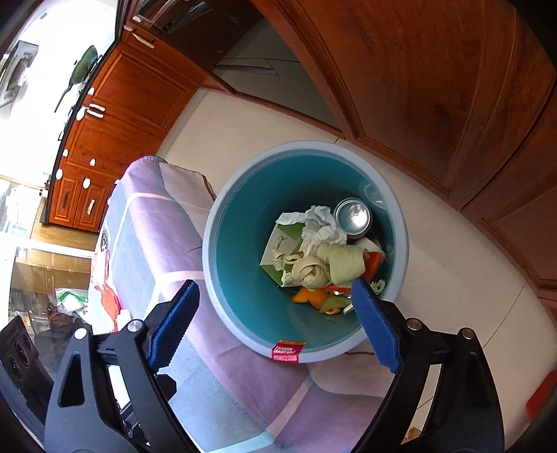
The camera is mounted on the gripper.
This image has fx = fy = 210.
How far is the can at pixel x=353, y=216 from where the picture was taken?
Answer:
27.7 centimetres
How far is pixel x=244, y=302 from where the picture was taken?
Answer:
26.9 centimetres
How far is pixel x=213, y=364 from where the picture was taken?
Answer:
17.2 centimetres
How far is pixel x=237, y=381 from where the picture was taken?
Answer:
16.6 centimetres
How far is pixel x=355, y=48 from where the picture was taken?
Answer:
19.4 centimetres
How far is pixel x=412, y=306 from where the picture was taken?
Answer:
45.9 centimetres
